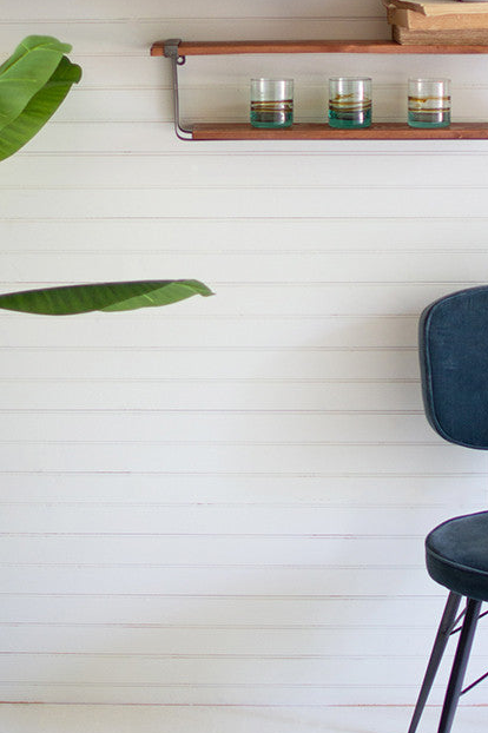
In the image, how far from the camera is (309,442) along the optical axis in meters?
2.98

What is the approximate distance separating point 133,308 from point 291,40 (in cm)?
73

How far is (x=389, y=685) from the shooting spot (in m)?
3.09

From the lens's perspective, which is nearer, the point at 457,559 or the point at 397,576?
the point at 457,559

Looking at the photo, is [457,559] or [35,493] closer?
[457,559]

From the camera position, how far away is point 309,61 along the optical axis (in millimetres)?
2802

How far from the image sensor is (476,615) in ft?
8.34

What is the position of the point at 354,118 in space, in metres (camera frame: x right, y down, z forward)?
(0.22, -0.49, 2.67)

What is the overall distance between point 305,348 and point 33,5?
934 millimetres

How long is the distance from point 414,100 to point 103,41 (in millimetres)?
660

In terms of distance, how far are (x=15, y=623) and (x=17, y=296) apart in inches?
35.0

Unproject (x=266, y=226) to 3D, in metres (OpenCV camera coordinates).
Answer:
(0.05, -0.30, 2.87)

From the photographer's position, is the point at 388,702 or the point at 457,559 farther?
the point at 388,702

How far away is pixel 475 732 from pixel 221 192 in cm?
128

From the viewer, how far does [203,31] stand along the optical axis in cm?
278

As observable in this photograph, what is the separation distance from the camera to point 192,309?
2.91 meters

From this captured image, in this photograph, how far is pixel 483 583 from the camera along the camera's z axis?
2.47 m

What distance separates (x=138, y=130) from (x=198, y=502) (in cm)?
83

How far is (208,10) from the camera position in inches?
109

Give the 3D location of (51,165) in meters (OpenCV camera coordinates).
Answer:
(-0.41, -0.43, 2.83)

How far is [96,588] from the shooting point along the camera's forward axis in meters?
3.06
